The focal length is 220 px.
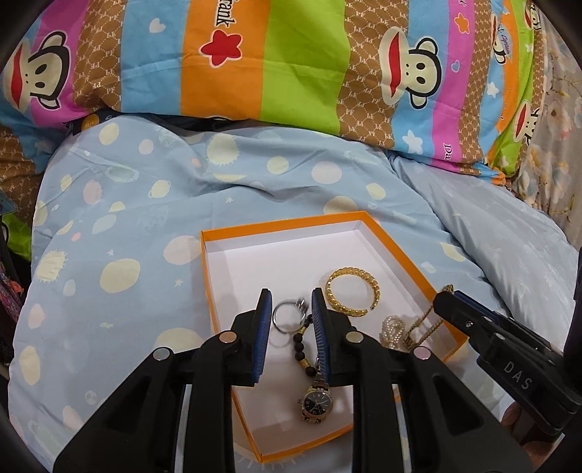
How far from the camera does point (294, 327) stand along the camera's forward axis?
181 mm

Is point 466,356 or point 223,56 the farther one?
point 223,56

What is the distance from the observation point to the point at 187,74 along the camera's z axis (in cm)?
25.7

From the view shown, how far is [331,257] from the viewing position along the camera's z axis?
251 millimetres

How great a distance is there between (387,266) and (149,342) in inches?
10.38

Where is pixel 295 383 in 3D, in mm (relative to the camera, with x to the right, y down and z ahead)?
(3, 110, 143)

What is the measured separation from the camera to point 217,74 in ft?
0.886

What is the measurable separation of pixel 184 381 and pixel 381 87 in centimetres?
49.6

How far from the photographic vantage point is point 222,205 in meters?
0.268

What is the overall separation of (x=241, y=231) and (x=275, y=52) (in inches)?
12.10

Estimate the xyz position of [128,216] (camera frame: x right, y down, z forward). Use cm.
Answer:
(-22.5, -2.8, 25.0)

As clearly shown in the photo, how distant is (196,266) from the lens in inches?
8.35

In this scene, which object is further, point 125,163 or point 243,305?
point 125,163

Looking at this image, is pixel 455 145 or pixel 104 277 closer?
pixel 104 277

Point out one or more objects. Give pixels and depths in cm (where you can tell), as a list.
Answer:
- dark bead bracelet (301,344)
- gold bracelet (352,293)
- silver ring (287,317)
- dark-faced watch (315,403): 12.6 cm
- striped monkey-print pillow (276,62): 29.3 cm

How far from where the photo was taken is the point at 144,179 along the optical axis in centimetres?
30.9

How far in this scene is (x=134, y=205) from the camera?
0.296 metres

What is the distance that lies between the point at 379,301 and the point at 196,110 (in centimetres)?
38.0
